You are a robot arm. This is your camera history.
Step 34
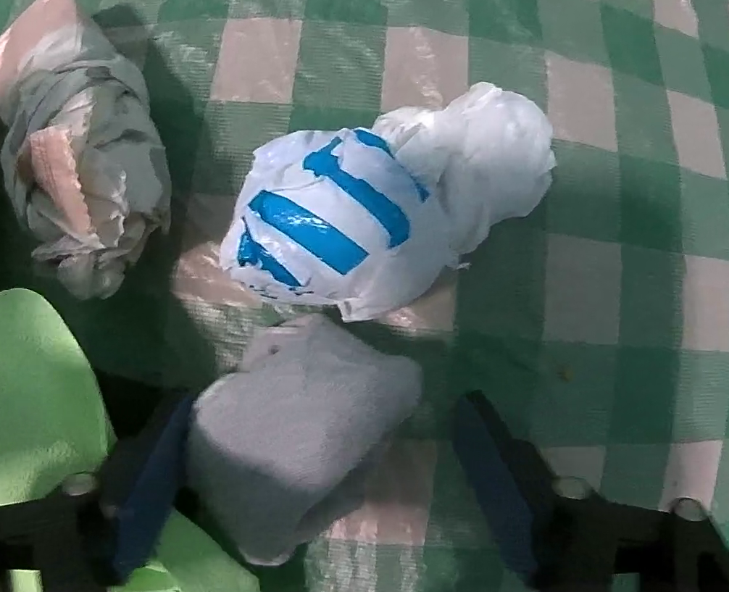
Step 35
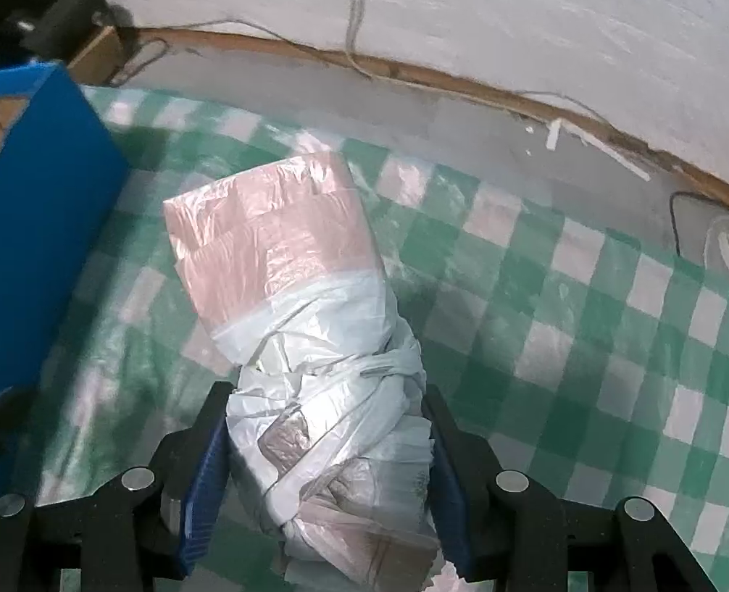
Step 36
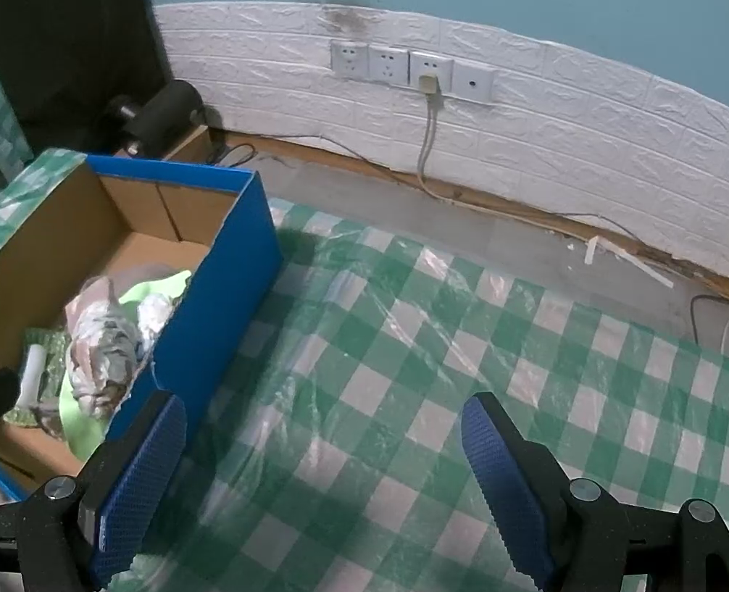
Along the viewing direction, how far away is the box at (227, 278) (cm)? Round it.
33 cm
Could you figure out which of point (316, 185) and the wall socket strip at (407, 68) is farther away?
point (316, 185)
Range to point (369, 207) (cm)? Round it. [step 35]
27 cm
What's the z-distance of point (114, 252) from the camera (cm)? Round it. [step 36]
46 cm
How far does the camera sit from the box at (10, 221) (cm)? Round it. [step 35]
19 cm
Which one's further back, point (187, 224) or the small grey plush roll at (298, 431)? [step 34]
point (187, 224)
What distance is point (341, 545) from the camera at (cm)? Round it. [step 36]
28 cm
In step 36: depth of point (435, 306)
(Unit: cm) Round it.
39 cm
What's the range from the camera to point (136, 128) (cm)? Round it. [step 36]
89 cm
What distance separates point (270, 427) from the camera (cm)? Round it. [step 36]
32 cm
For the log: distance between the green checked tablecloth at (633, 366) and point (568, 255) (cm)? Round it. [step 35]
8 cm
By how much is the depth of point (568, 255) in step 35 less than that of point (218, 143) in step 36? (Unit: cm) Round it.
89 cm
